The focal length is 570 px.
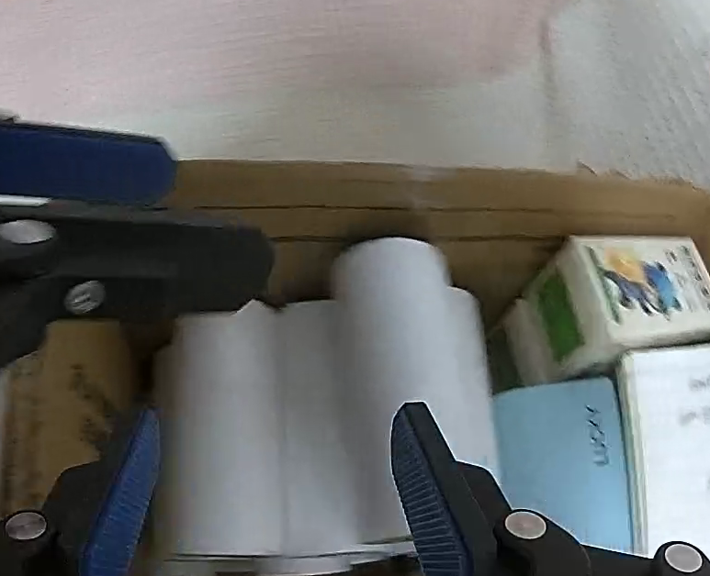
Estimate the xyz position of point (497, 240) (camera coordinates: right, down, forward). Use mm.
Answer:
(64, -20, 247)

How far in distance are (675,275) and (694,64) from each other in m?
0.114

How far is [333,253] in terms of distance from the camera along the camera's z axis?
0.771 feet

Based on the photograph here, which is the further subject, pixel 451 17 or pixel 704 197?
pixel 451 17

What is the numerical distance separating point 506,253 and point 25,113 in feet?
1.350

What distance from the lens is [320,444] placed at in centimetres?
21.7

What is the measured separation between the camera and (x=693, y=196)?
0.236 m

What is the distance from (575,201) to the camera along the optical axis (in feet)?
0.769

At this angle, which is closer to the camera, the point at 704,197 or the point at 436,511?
the point at 436,511

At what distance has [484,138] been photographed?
42.5 centimetres

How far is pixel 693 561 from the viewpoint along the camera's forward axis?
7.3cm

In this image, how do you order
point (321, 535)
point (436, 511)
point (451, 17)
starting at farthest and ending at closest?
point (451, 17), point (321, 535), point (436, 511)

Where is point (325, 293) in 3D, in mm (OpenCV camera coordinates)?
(-13, 3, 254)

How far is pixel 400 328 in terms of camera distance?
218 millimetres

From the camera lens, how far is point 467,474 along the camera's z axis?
10.0 centimetres

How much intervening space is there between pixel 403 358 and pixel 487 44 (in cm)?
28.9

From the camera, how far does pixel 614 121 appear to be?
0.944 feet

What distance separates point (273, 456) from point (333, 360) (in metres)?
0.046

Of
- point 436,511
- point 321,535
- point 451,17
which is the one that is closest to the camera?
point 436,511

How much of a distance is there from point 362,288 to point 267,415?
0.208ft

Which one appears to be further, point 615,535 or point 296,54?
point 296,54

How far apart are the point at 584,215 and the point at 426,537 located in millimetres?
187

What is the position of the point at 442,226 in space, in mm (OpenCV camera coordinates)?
(37, -26, 235)
